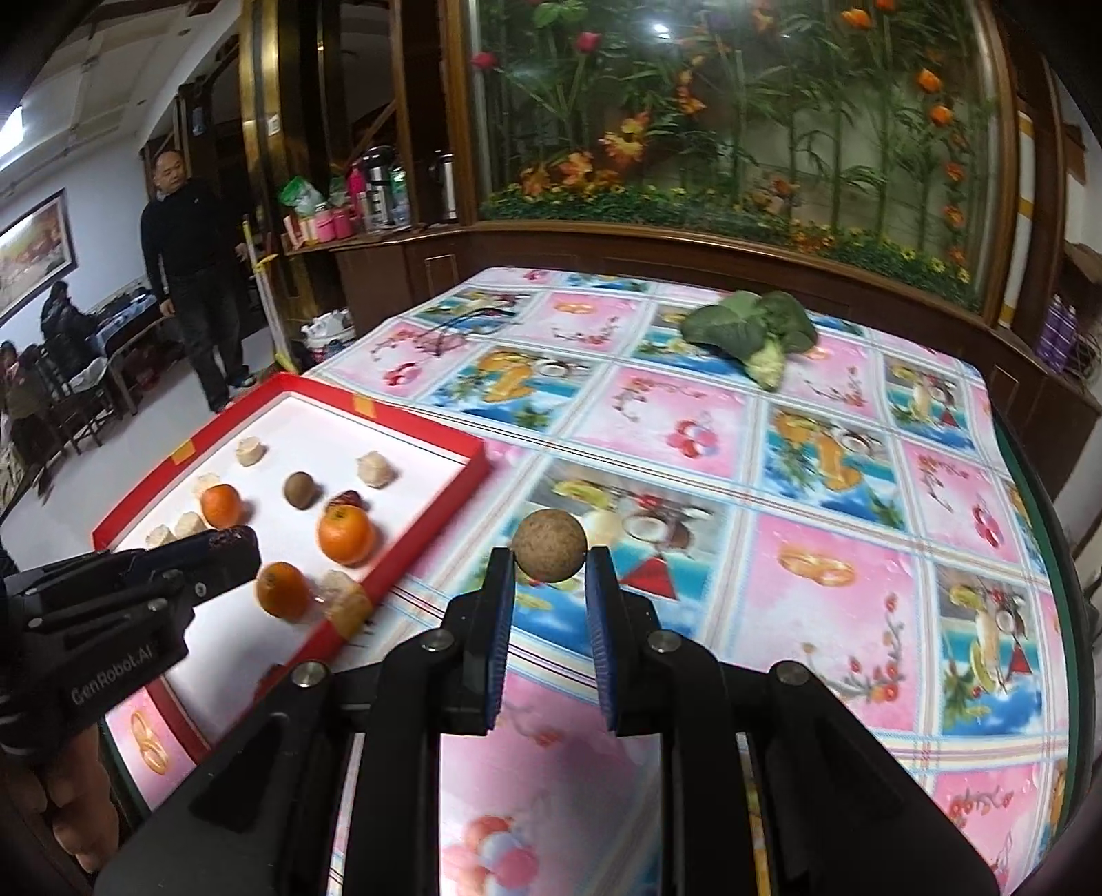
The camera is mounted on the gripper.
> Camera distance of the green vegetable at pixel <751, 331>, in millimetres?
It's about 347 millimetres away.
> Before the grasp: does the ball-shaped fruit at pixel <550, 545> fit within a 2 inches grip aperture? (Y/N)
Y
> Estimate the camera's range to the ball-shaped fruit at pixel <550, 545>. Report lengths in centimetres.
Somewhere near 11.4 centimetres.
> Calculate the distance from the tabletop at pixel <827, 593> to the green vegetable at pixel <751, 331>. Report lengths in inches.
I get 9.8 inches.
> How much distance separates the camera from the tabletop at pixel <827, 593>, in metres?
Around 0.190 metres.
